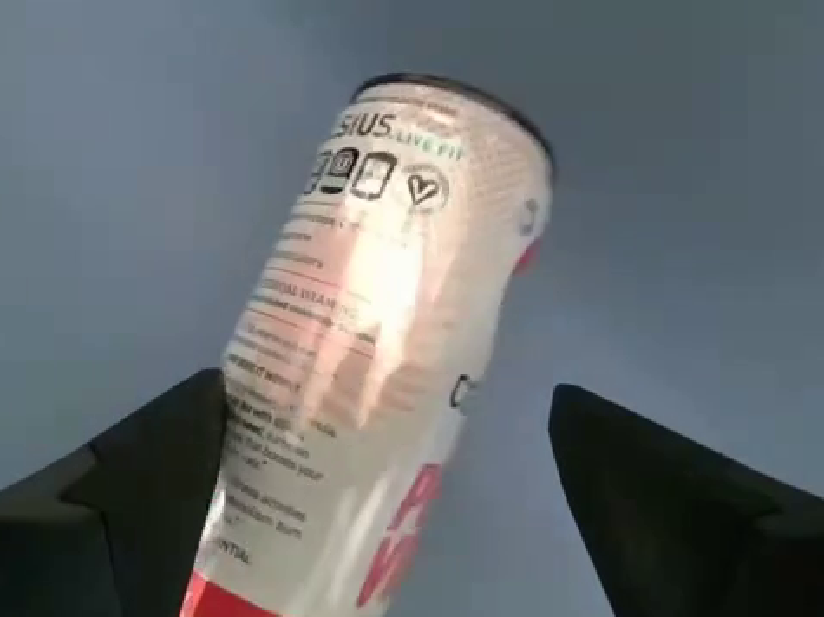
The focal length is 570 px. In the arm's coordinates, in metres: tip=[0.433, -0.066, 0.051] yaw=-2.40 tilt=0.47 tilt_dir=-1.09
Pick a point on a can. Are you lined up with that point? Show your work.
Can: pixel (356, 354)
Going straight down, the gripper lands at: (391, 411)
Gap right in the image ≈ -0.009 m
Gap up in the image ≈ 0.011 m
Image right, in the arm's axes = (cos(yaw), sin(yaw)) = (cos(-2.40), sin(-2.40)) = (-0.737, -0.675)
Image up, in the arm's axes = (-sin(yaw), cos(yaw)) = (0.675, -0.737)
Move = gap right * image right + gap up * image up = -0.009 * (-0.737, -0.675) + 0.011 * (0.675, -0.737) = (0.014, -0.002) m
New position = tip + move = (0.433, -0.066) + (0.014, -0.002) = (0.447, -0.068) m
Distance to move = sqrt(0.014^2 + (-0.002)^2) = 0.014 m
Lined up (within 0.02 m)? 0.014 < 0.02, so yes
